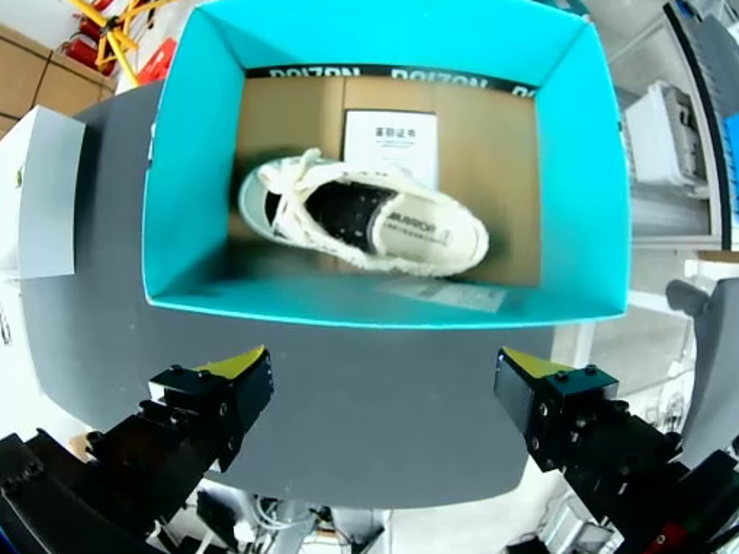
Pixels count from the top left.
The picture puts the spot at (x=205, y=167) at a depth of 275 mm.
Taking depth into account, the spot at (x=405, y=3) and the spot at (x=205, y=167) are 257 mm apart.
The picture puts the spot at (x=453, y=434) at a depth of 371 mm.
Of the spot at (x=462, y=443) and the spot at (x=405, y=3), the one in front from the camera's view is the spot at (x=405, y=3).
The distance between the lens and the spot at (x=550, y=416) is 70 mm.
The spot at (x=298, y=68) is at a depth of 302 mm.
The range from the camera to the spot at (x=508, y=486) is 382 mm.
